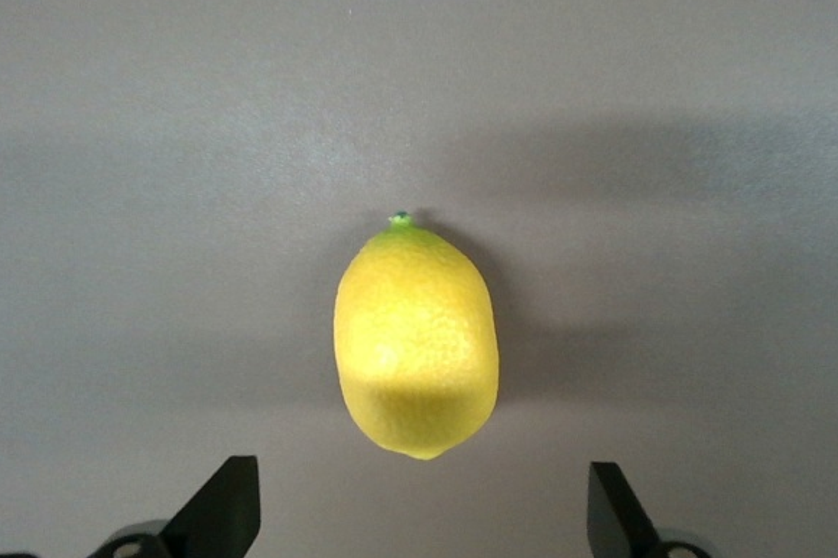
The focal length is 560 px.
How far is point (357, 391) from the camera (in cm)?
19.4
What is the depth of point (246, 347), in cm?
24.3
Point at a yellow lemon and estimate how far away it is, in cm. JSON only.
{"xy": [415, 338], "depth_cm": 18.3}
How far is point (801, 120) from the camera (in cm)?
21.6
